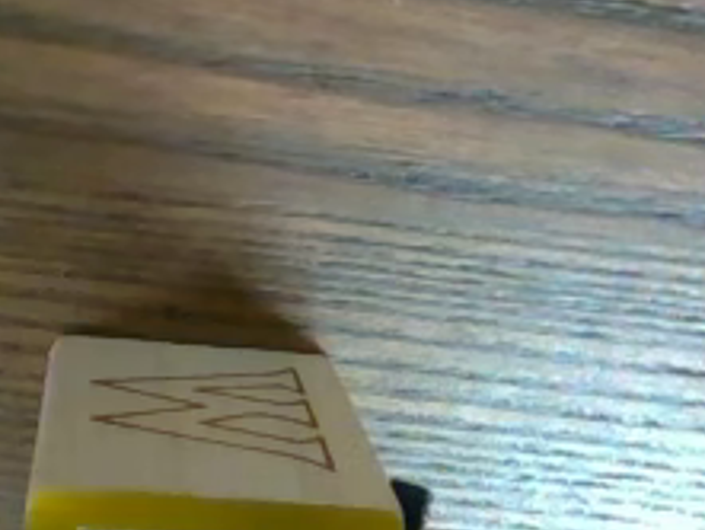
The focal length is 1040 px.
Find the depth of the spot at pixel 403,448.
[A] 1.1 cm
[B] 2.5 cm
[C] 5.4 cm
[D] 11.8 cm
[D] 11.8 cm
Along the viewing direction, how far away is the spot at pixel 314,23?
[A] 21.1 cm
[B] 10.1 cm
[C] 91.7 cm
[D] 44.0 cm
[B] 10.1 cm
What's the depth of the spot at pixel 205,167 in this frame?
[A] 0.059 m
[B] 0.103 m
[B] 0.103 m
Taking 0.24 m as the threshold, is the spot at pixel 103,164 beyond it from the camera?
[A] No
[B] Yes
[A] No
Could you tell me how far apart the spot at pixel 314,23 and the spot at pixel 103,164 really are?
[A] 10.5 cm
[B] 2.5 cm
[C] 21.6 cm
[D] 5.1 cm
[B] 2.5 cm
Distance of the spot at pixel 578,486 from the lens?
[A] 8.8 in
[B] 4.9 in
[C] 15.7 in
[B] 4.9 in
